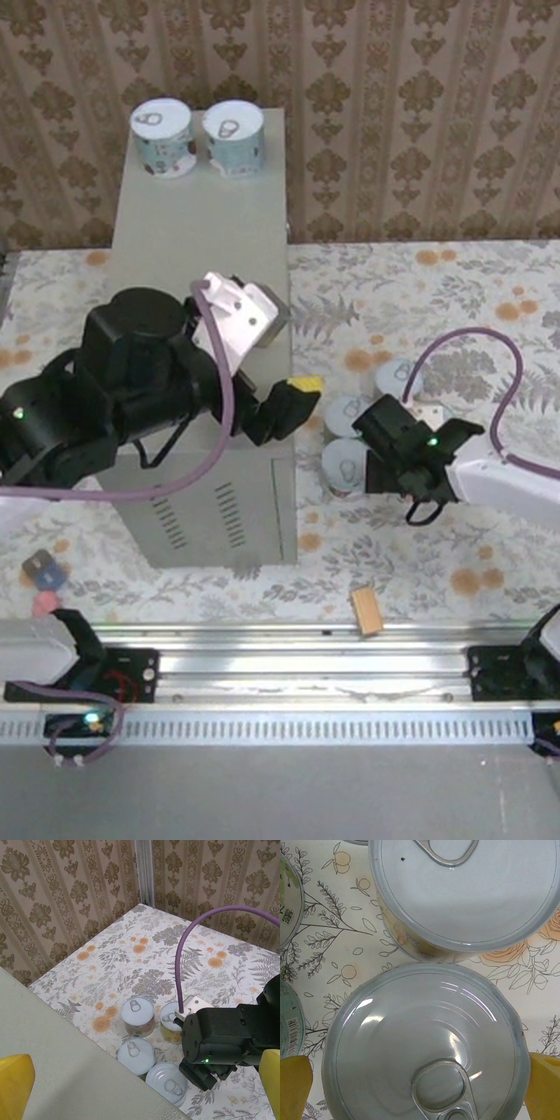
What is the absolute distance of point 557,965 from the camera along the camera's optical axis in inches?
5.91

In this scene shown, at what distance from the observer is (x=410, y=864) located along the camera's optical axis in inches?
3.19

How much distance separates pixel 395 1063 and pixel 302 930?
0.334ft

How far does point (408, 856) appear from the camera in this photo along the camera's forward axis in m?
0.081

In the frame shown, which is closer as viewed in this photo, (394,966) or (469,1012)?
(469,1012)

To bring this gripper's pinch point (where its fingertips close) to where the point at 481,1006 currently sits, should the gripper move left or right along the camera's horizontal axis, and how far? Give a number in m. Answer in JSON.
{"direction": "right", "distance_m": 0.024}

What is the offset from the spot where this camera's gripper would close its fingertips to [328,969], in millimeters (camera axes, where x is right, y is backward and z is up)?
(-53, -43, 42)

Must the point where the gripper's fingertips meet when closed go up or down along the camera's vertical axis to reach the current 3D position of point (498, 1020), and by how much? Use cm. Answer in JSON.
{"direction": "up", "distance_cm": 2.1}

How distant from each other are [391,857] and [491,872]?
37 mm

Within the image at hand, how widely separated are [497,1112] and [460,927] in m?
0.069

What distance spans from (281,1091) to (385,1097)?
34 millimetres

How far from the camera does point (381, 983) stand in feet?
0.260

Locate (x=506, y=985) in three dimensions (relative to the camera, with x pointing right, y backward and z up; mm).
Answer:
(55, -147, -4)

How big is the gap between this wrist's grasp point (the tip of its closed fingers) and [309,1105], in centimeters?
8.7

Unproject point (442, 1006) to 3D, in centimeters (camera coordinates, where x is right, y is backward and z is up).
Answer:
(0.8, -8.0, -0.9)

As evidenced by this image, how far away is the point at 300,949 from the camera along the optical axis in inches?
5.29

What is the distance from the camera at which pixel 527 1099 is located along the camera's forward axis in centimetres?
8.9

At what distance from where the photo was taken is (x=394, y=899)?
80 mm

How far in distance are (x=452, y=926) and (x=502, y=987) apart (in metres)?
0.080

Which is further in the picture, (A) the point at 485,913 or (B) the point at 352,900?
(B) the point at 352,900

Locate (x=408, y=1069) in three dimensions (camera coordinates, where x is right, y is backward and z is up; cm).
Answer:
(-0.4, -8.0, -3.1)

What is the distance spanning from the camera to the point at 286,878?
0.114 metres

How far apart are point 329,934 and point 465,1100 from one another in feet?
0.375

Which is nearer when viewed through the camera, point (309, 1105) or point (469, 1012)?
point (469, 1012)

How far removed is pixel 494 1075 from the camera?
8.4 centimetres
